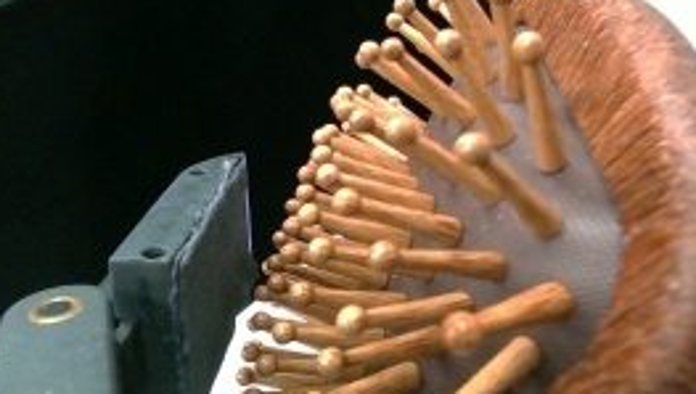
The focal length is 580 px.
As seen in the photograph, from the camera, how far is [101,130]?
1.182m

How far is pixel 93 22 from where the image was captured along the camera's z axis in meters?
1.131

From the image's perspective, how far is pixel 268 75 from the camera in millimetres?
1379

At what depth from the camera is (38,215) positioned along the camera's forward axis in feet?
3.766

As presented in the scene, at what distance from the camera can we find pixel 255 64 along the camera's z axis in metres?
1.357

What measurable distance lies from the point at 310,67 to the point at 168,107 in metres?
0.373

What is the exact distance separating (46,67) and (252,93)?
0.443 meters

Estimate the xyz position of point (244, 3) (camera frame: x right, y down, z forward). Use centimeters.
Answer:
(-24.1, -45.2, 131.9)

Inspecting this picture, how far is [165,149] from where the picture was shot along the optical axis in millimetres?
1263

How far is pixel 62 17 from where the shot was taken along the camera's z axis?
1094 mm

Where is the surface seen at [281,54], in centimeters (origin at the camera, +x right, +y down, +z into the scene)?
(-16.1, -35.1, 138.8)

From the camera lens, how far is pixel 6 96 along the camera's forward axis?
1072 millimetres

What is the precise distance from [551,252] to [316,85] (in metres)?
1.418

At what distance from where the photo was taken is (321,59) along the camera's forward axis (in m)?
1.439

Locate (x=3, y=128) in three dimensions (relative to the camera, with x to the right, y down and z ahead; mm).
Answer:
(-647, -131, 1082)

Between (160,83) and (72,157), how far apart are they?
0.234 meters
